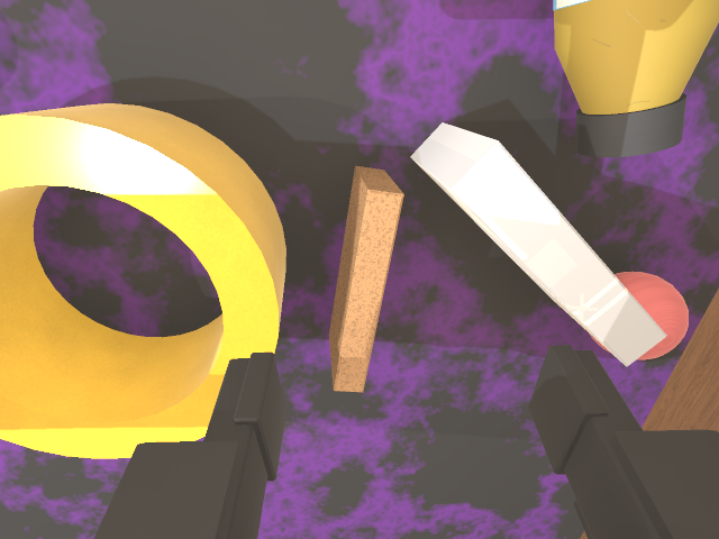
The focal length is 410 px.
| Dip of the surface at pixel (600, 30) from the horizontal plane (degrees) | 57 |
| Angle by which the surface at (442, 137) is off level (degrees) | 90 |
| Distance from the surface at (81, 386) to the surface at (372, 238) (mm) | 112 |
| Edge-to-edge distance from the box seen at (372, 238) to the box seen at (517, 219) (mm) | 11 |
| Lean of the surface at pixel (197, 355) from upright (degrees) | 0 |
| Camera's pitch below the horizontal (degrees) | 64 |
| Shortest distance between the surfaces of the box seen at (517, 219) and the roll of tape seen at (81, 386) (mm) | 54 |
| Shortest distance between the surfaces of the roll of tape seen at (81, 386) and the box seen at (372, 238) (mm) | 21 |
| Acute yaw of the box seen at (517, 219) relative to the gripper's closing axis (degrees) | 45 |
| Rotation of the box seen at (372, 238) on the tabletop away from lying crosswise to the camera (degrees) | 81 |
